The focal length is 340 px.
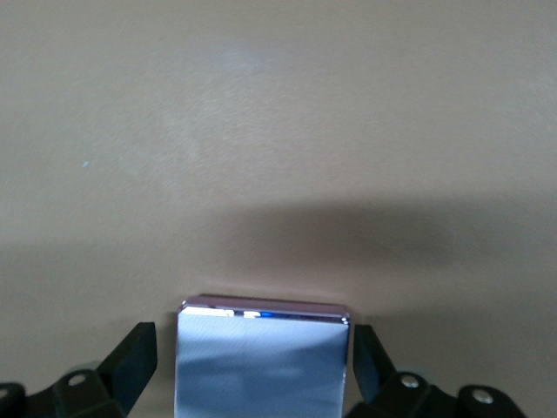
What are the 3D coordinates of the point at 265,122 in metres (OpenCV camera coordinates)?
(-0.007, -0.040, 0.152)

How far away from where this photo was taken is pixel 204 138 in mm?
155

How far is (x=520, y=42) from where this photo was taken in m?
0.14

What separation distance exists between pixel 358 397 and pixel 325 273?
0.06 m

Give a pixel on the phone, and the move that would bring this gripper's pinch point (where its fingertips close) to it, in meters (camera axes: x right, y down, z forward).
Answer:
[261, 357], offset (0.003, 0.003, -0.020)

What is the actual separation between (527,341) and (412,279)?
59 mm

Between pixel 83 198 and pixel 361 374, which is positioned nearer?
pixel 361 374

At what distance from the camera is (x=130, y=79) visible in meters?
0.15

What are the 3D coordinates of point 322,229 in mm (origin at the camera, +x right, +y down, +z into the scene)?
(19, 9, 154)

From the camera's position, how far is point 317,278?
0.16 metres

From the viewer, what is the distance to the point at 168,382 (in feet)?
0.54

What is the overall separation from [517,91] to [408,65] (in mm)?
48

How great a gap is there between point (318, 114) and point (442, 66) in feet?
0.19

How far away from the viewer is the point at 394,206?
0.15 meters

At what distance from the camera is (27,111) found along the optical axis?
0.522 feet

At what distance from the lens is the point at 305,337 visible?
0.14 meters
